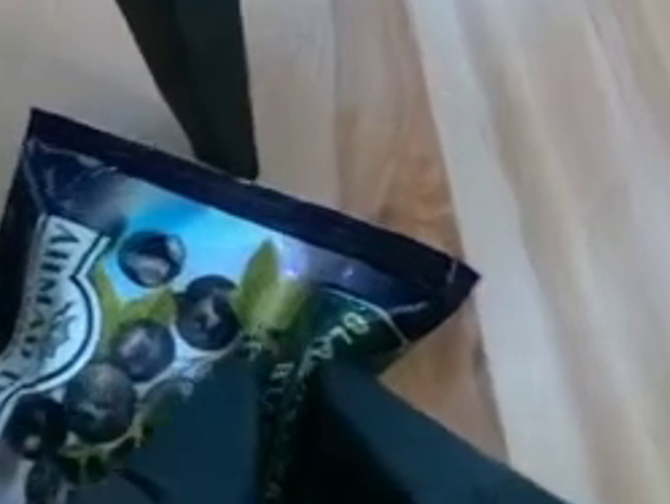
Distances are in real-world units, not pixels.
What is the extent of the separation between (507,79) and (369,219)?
29mm

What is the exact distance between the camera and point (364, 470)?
84 mm

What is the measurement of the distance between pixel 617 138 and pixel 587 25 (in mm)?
19

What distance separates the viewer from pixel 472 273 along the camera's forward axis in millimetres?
112

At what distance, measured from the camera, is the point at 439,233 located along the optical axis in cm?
11.7

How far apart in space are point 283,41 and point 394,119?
0.023m

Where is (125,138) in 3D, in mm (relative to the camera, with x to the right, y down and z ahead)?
(-32, -17, 132)

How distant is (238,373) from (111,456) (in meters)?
0.020

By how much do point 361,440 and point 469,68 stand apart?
6.4cm

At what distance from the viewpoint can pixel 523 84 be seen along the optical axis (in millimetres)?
126

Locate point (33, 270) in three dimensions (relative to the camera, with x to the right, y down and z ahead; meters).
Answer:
(-0.041, 0.003, 0.116)

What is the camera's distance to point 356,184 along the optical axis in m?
0.122

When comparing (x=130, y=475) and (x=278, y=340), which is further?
(x=278, y=340)

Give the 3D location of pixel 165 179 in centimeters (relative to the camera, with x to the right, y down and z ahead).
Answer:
(-2.4, -1.0, 12.1)

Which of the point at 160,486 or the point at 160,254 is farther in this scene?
the point at 160,254

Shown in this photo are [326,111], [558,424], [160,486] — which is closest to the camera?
[160,486]

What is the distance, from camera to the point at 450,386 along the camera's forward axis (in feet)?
0.352

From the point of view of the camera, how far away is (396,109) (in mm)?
127

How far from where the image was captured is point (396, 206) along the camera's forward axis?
0.120 metres

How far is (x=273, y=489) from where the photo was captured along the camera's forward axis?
0.098 metres

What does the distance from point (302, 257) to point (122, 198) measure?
0.091 feet

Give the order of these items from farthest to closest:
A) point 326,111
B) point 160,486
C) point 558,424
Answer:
point 326,111
point 558,424
point 160,486

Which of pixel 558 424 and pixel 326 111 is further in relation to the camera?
pixel 326 111
